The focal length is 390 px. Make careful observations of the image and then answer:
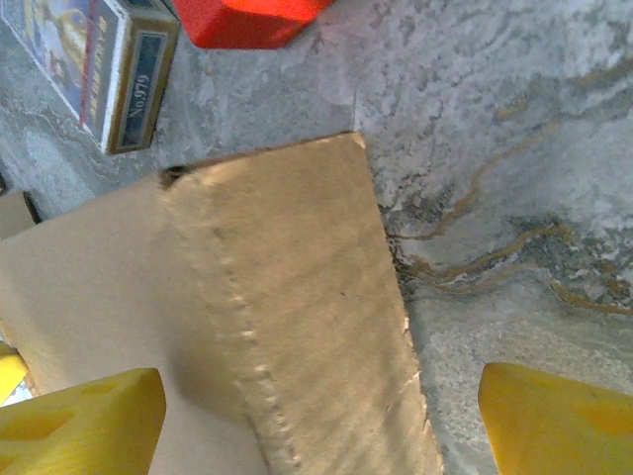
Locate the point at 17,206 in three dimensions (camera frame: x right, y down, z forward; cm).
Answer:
(-23.1, -2.4, 29.3)

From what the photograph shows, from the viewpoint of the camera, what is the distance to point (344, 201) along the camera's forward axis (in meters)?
0.090

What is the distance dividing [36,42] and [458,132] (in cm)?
17.4

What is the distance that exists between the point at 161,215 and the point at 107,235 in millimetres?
32

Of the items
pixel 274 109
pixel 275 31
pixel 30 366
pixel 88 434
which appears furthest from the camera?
pixel 30 366

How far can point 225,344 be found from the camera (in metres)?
0.073

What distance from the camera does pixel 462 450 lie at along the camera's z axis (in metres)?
0.116

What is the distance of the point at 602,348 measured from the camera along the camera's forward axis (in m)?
0.082

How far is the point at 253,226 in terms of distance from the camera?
0.229 ft

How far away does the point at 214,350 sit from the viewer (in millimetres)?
77

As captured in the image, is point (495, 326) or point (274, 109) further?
point (274, 109)

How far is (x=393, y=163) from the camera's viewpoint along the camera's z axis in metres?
0.098

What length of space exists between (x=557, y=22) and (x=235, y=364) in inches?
3.39

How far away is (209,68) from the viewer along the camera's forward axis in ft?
0.419

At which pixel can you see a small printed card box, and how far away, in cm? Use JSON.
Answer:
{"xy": [94, 59], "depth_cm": 13.5}

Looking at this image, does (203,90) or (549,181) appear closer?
(549,181)

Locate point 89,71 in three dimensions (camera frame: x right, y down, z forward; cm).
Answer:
(-8.3, -6.1, 13.9)

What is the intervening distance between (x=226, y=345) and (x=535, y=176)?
0.071 meters
